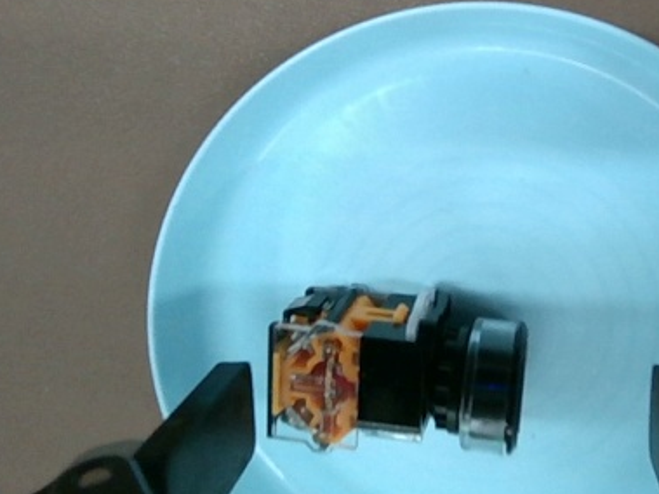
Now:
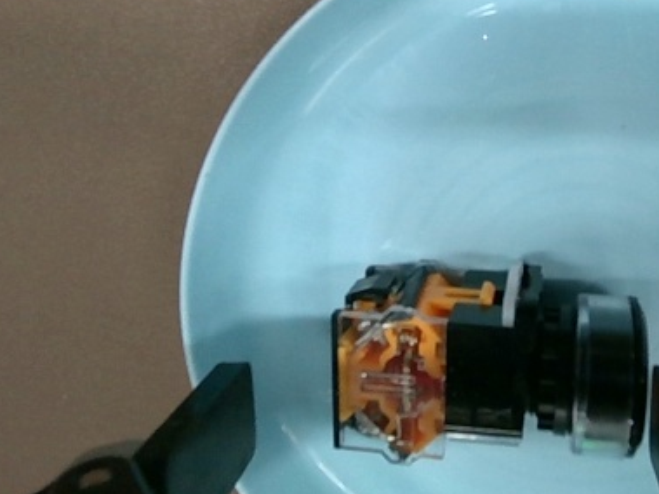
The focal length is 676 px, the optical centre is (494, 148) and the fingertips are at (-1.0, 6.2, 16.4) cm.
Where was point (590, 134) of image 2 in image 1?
[496, 185]
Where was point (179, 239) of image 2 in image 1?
[150, 258]
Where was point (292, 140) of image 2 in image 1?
[249, 179]
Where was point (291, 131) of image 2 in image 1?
[248, 172]
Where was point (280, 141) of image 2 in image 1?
[238, 181]
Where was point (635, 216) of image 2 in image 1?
[530, 254]
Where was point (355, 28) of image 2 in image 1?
[305, 91]
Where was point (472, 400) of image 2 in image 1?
[380, 401]
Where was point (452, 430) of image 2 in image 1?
[363, 425]
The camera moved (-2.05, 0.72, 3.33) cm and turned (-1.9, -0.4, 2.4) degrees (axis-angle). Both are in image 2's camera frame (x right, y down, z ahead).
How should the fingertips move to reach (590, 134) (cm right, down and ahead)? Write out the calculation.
Match in image 1: (496, 185)
Lens distortion: small
Corrected for the turn = (496, 185) rotated by (1.9, 0.4, -2.4) degrees = (502, 162)
Shift in x = 502 − 590 = -88 px
Pixels from centre = 502 − 494 = 8 px
Depth = (focal length × move right − pixels from centre × move ahead) ÷ shift = (676 × (-2.05) − 8 × 3.33) ÷ (-88) = (-1385.8 − 26.64) ÷ (-88) = -1412.44 ÷ (-88) = 16.1 cm
Right of the camera = (x − centre x) × depth ÷ focal length = (590 − 494) × 16.1 ÷ 676 = 2.3 cm
Down from the camera = (y − centre y) × depth ÷ focal length = (134 − 148) × 16.1 ÷ 676 = -0.3 cm
From the fingertips = (right, down, depth) − fingertips = (2.3, -0.3, 16.1) − (-1.0, 6.2, 16.4) = (3.3, -6.5, -0.3) cm
Would closing now pinch that exact spot? no
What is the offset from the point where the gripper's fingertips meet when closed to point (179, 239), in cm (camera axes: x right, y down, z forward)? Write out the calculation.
Match in image 1: (150, 258)
Lens distortion: small
Corrected for the turn = (150, 258) rotated by (1.9, 0.4, -2.4) degrees = (162, 249)
Shift in x = 162 − 179 = -17 px
Pixels from centre = 162 − 494 = -332 px
Depth = (focal length × move right − pixels from centre × move ahead) ÷ shift = (676 × (-2.05) − (-332) × 3.33) ÷ (-17) = (-1385.8 − (-1105.56)) ÷ (-17) = -280.24 ÷ (-17) = 16.5 cm
Right of the camera = (x − centre x) × depth ÷ focal length = (179 − 494) × 16.5 ÷ 676 = -7.7 cm
Down from the camera = (y − centre y) × depth ÷ focal length = (239 − 148) × 16.5 ÷ 676 = 2.2 cm
From the fingertips = (right, down, depth) − fingertips = (-7.7, 2.2, 16.5) − (-1.0, 6.2, 16.4) = (-6.7, -4.0, 0.1) cm
Would closing now pinch that exact spot? no
